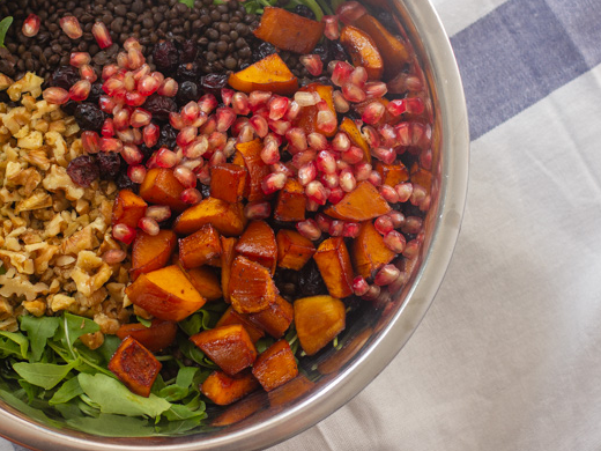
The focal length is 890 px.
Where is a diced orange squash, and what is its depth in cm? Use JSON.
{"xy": [165, 294], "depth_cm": 36.6}
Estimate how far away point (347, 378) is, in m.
0.356
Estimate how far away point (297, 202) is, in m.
0.380
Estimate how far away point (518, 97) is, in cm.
44.7
